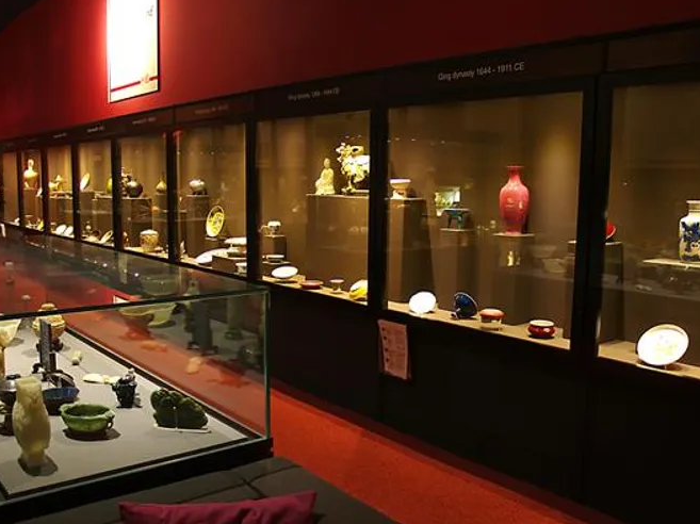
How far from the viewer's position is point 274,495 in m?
1.78

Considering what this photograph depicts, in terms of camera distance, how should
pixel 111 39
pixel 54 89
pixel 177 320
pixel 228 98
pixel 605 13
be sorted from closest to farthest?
pixel 177 320
pixel 605 13
pixel 228 98
pixel 111 39
pixel 54 89

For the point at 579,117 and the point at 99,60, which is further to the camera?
the point at 99,60

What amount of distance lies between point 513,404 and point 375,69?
1788mm

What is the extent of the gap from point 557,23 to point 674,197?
84cm

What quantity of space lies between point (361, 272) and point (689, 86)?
2.05m

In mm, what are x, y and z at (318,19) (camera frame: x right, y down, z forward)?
(-181, -1371, 4497)

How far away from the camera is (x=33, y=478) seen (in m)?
1.83

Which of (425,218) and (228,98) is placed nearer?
(425,218)

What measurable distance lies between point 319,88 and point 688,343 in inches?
91.6

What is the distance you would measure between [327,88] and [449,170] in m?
0.80

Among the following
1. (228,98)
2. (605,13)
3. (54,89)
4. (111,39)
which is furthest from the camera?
(54,89)

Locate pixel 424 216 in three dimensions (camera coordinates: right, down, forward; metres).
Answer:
(0.40, -0.24, 4.24)

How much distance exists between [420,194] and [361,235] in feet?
1.49

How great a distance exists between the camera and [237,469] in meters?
1.96

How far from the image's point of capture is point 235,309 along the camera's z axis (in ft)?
7.41

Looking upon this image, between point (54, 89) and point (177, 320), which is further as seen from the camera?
point (54, 89)

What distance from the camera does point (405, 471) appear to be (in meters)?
3.54

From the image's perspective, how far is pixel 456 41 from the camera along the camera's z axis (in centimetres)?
362

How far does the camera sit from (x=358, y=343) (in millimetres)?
4300

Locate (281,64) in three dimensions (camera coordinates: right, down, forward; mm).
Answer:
(-416, -1203, 4829)

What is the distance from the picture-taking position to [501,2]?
3407 mm

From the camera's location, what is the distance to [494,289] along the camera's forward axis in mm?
3876
